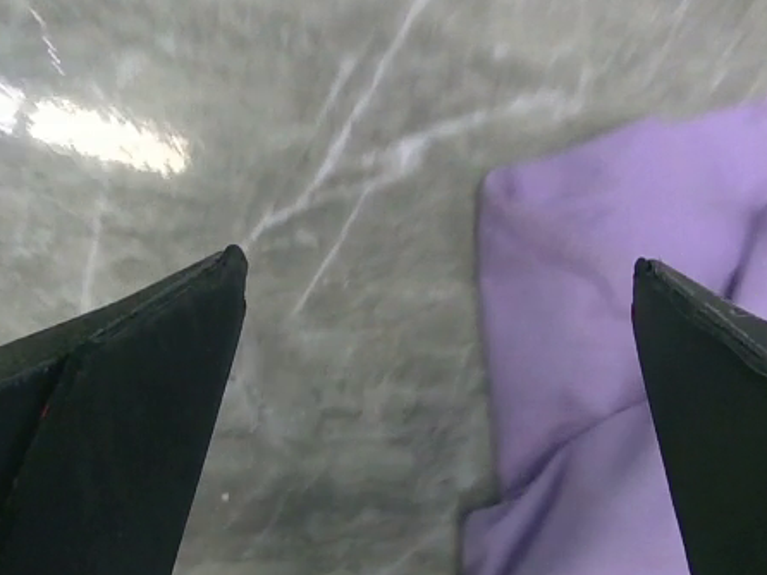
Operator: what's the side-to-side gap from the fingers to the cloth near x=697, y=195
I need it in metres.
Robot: right by 0.125
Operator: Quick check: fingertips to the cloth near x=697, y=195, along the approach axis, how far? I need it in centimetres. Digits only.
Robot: 14.1
